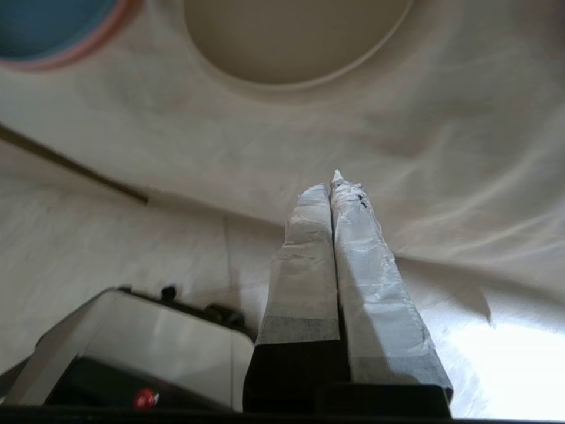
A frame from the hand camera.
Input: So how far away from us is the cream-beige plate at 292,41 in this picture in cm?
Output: 31.1 cm
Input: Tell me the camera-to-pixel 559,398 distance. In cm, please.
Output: 57.2 cm
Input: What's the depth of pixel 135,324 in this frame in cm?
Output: 55.4 cm
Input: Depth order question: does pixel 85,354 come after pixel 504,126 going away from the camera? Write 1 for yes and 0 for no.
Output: 1
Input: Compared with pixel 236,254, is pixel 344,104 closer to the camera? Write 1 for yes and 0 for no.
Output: 1
